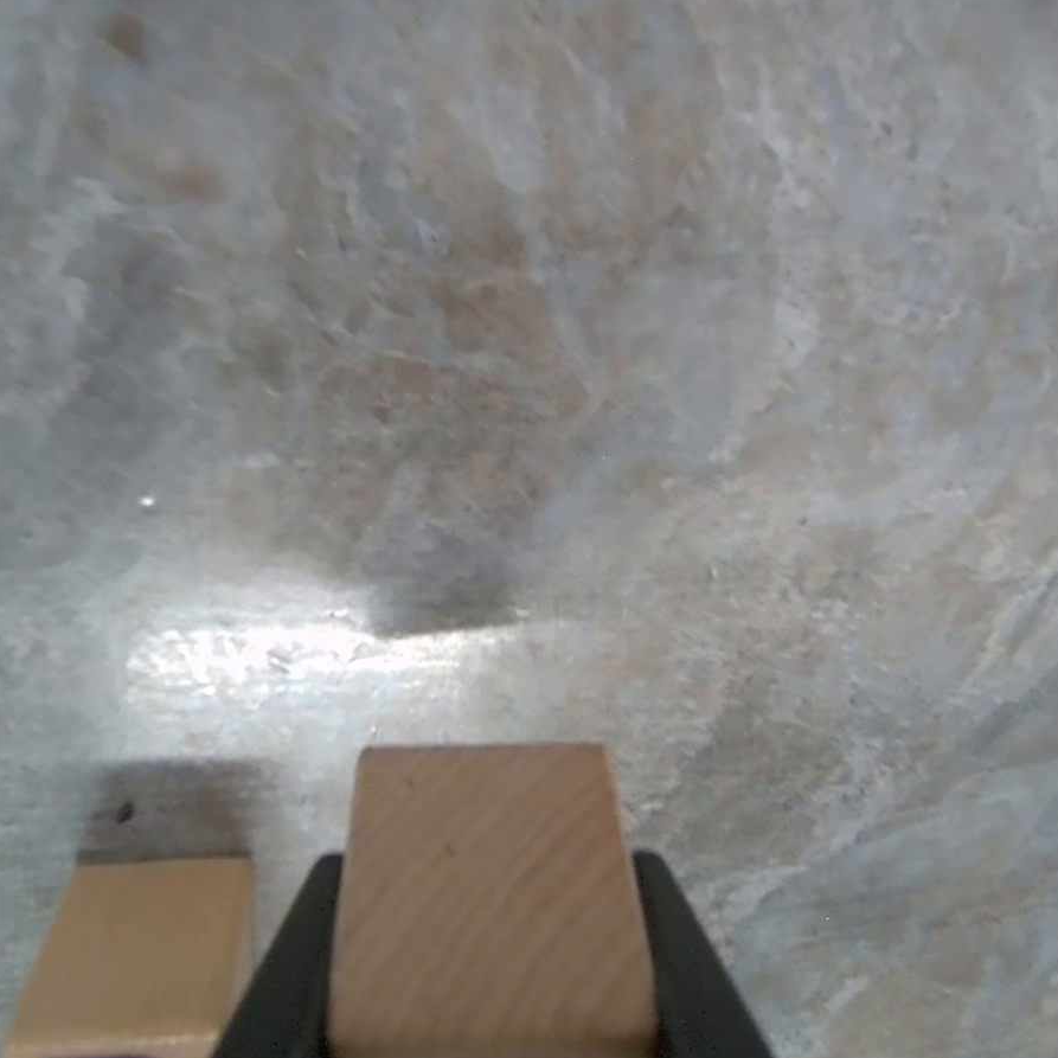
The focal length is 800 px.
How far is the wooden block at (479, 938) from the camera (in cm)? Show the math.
True span ≈ 2.9 cm
Opposite edges: (335, 938), (646, 938)
Span in the image = 646 − 335 = 311 px
Distance = focal length × true span ÷ span in the image = 800 × 2.9 ÷ 311 = 7.5 cm
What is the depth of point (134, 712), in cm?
12.8
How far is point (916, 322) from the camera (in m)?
0.13
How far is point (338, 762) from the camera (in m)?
0.14
